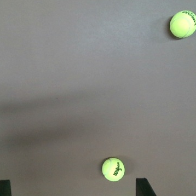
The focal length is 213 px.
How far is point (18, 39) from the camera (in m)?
0.60
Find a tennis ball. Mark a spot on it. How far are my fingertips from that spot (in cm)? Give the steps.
Where the fingertips would meet: at (73, 182), depth ≈ 16.4 cm
Tennis ball: at (113, 169), depth ≈ 62.2 cm
Forward = object depth - fingertip depth = 62.2 - 16.4 = 45.8 cm
Right of the fingertips ≈ 8.7 cm
Down from the fingertips ≈ 13.0 cm
Straight-line distance = √(forward² + right² + down²) = √(45.8² + 8.7² + 13.0²) = 48.4 cm
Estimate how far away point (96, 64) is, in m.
0.61
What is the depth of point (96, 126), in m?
0.65
